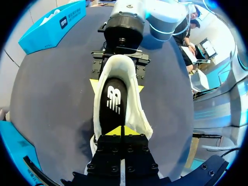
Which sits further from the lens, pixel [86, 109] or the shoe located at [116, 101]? I think pixel [86, 109].
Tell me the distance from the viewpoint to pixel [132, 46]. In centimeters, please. Approximately 14.6 cm.
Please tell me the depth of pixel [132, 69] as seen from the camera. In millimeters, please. It's 118 mm away.
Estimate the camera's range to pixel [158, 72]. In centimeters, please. Maybe 26.9 cm.
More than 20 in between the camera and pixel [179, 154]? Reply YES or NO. NO
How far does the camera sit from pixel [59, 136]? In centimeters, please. Somewhere near 15.3 cm.
